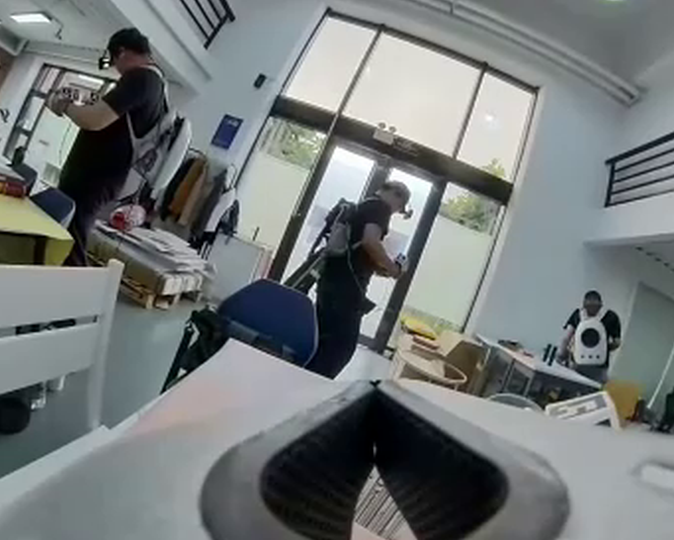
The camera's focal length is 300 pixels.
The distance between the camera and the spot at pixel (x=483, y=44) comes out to 3.22 m.
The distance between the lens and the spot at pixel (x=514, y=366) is 2.29 m.
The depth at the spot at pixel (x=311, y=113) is 3.80 m.
